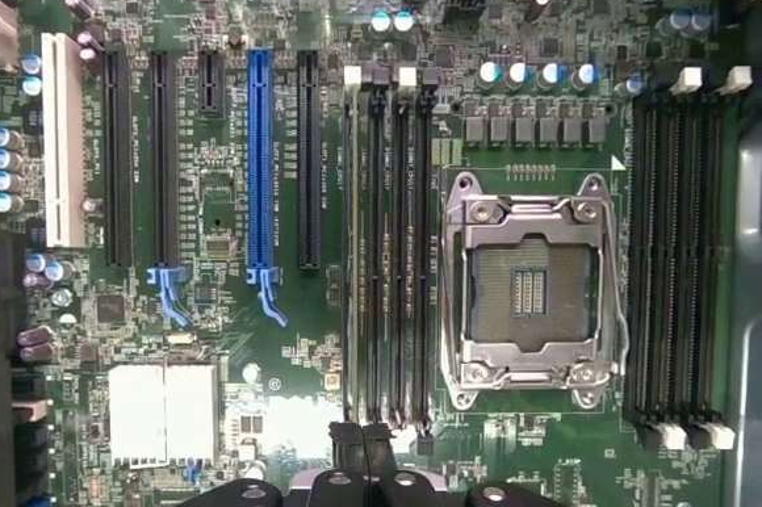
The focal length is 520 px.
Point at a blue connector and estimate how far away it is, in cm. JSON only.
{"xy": [263, 159], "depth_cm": 21.8}
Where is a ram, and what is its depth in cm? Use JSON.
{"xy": [352, 248], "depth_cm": 22.5}
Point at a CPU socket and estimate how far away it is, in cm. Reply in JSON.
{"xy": [527, 289], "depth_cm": 22.6}
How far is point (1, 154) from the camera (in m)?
0.215
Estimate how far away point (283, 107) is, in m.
0.223
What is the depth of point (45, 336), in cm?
22.6
